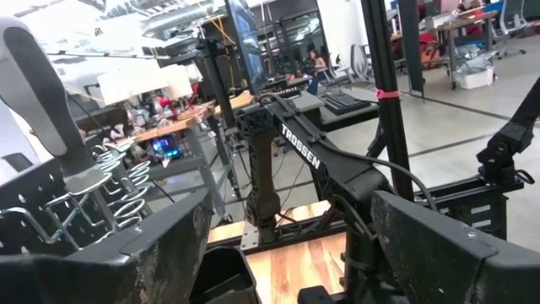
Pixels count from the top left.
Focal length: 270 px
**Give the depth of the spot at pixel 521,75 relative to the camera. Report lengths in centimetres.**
369.2 centimetres.

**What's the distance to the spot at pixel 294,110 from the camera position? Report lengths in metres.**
0.460 metres.

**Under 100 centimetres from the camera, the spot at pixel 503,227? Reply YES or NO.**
YES.

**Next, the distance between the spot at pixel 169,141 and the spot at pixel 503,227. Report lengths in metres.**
2.036 metres.

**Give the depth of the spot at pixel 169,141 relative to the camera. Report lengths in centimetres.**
214.0 centimetres.

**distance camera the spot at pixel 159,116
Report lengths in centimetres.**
215.4 centimetres.

